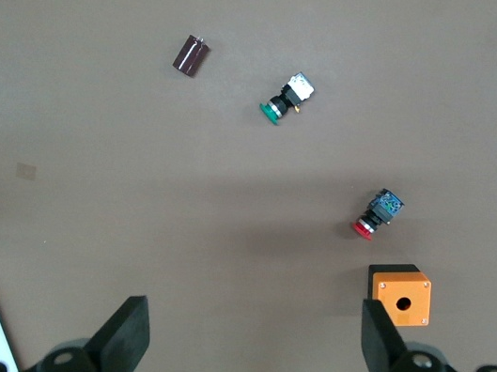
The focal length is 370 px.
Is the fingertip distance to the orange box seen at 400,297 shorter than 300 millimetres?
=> No.
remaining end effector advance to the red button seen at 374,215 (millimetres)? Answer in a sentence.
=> I'd say 384 millimetres.
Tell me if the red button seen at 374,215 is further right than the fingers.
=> Yes.
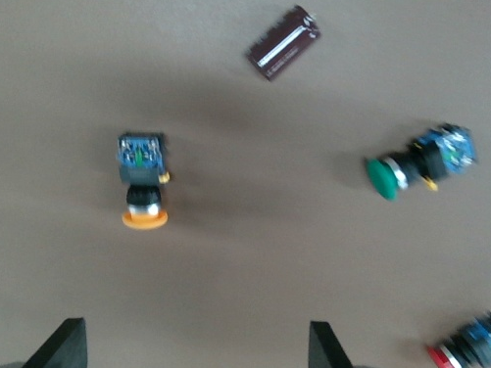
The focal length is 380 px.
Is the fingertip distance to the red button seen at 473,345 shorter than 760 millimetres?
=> Yes.
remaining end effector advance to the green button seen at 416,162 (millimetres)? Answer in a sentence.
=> I'd say 156 millimetres.
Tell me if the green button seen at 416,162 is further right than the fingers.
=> Yes.
